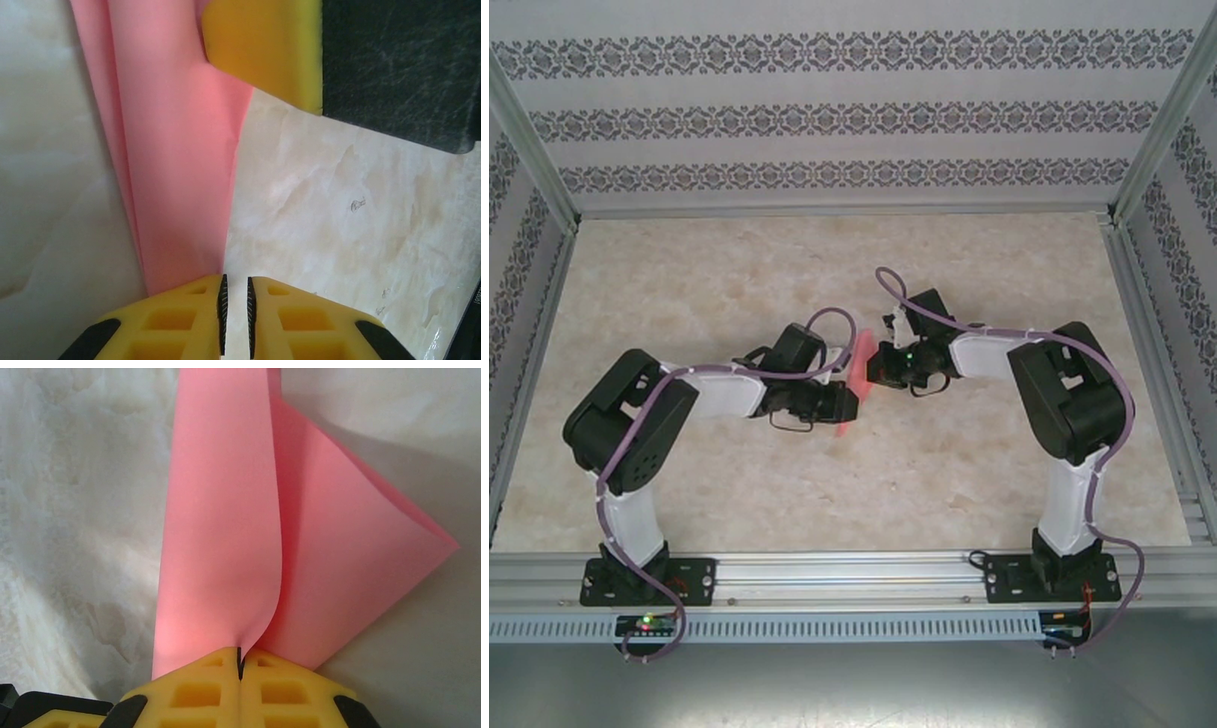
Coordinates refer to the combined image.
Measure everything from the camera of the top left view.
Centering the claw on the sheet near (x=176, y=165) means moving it 1.7 centimeters to the left and 4.0 centimeters up.
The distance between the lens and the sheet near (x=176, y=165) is 8.2 centimeters.
